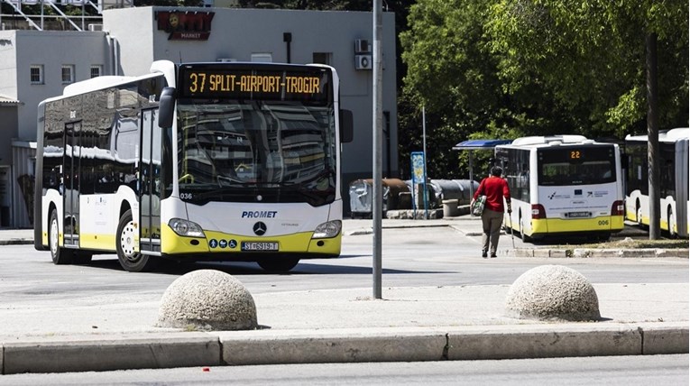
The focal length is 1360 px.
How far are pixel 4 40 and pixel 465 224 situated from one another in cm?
1934

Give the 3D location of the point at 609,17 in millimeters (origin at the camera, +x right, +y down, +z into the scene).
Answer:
(4927, -3271, 25438)

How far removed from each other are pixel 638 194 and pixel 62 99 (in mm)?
18731

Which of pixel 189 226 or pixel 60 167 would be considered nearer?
pixel 189 226

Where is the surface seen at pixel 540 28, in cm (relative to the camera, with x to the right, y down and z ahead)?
(393, -330, 2736)

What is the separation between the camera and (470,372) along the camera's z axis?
33.7 feet

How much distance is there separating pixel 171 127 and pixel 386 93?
3876cm

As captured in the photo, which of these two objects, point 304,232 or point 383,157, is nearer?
point 304,232

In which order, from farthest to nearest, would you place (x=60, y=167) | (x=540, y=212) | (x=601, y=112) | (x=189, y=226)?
1. (x=601, y=112)
2. (x=540, y=212)
3. (x=60, y=167)
4. (x=189, y=226)

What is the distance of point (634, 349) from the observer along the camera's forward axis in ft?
36.6

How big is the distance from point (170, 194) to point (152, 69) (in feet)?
7.03

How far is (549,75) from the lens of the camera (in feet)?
94.1

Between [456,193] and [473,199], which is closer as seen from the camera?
[473,199]

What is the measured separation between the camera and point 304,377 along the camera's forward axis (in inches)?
392

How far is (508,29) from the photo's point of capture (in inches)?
1082

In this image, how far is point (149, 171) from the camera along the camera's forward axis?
1991 cm

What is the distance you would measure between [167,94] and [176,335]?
28.4ft

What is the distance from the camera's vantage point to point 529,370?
10.3 meters

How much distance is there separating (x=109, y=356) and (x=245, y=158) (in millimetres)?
9485

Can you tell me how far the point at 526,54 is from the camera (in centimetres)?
2777

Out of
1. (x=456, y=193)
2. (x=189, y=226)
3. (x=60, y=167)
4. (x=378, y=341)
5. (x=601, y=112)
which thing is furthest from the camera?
(x=456, y=193)

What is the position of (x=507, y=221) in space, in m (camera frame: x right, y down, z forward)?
(4.38, 0.77, 36.78)

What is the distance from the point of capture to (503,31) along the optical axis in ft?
90.4
